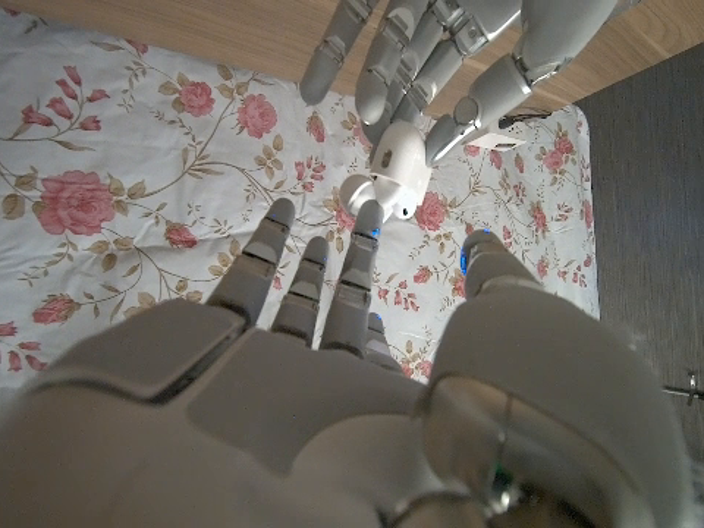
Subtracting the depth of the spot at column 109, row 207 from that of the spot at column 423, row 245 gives 22 centimeters.
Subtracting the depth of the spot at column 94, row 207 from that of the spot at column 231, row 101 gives 7 centimeters.
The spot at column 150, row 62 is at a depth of 49 centimeters.
